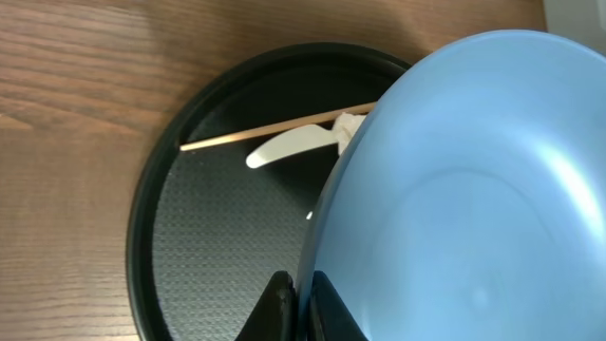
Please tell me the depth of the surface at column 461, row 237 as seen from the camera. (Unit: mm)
144
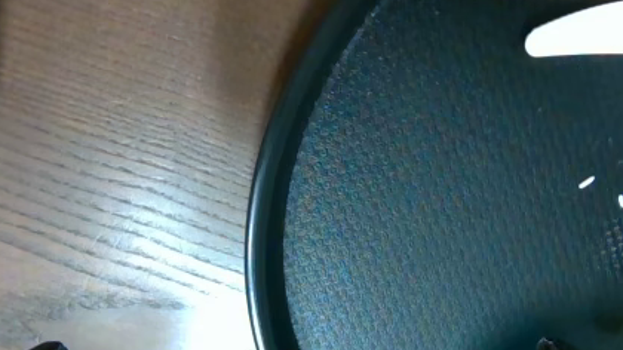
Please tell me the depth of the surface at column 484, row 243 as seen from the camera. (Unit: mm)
225
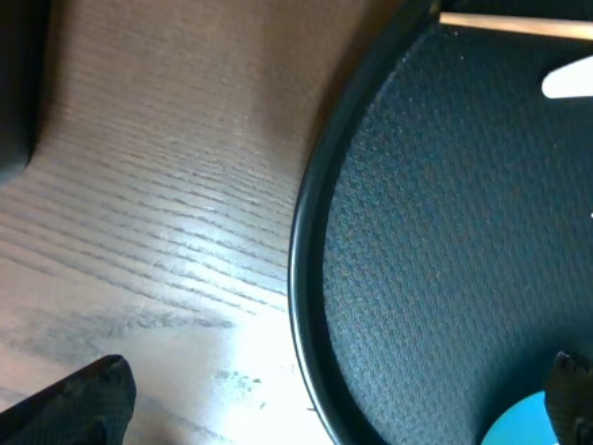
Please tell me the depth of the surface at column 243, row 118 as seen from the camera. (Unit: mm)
203
